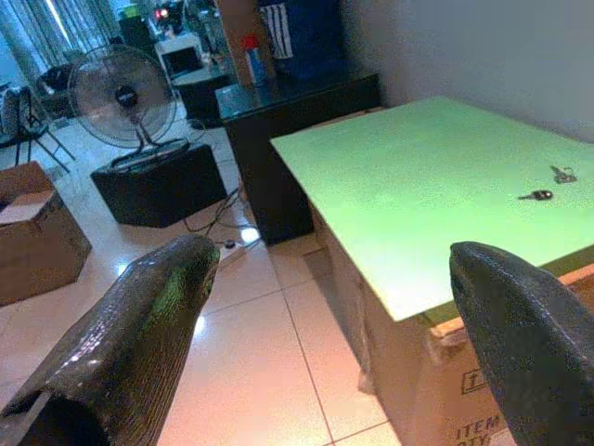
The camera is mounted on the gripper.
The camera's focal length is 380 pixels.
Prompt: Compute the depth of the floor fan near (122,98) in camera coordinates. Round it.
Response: 156 cm

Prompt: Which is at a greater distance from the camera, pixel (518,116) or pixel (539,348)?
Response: pixel (518,116)

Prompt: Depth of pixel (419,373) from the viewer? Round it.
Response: 52 cm

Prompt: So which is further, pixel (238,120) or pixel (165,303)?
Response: pixel (238,120)

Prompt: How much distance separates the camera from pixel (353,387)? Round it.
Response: 91 cm

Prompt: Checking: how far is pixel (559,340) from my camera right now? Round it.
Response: 6 cm

